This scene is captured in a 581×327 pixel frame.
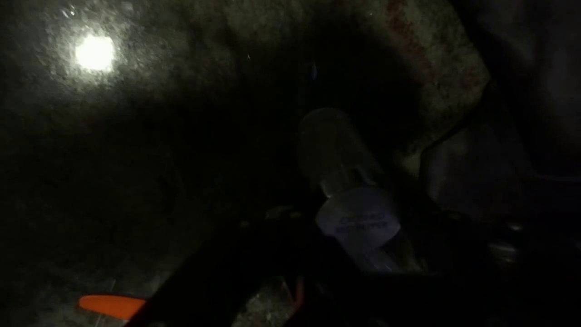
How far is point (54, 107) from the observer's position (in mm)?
243

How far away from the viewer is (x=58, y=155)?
0.251 m

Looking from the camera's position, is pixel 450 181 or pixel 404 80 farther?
pixel 450 181

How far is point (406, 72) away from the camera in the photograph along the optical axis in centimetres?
32.0

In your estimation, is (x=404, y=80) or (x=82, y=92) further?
(x=404, y=80)

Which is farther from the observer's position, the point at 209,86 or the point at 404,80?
the point at 404,80

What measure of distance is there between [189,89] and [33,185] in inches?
5.37

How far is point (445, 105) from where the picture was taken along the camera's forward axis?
0.341 meters

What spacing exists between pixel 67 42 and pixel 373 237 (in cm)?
24.5

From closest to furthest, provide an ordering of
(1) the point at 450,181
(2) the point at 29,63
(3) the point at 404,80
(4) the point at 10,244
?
(2) the point at 29,63 → (4) the point at 10,244 → (3) the point at 404,80 → (1) the point at 450,181

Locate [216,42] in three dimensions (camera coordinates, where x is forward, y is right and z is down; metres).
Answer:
(0.265, -0.061, -0.098)

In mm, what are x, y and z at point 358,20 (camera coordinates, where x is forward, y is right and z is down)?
(295, 58, -128)

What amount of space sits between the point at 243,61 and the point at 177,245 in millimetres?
168

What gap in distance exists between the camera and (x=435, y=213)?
5.10 inches

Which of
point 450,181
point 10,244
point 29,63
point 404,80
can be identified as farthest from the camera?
point 450,181

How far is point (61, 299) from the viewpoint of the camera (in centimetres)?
27.5

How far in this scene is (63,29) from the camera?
0.234 m

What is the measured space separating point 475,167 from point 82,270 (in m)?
0.379

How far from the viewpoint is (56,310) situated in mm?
276

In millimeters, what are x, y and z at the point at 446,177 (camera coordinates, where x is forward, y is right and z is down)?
(348, 161, 13)

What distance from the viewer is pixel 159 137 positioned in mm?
269

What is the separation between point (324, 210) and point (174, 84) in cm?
17.9

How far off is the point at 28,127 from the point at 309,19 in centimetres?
23.0
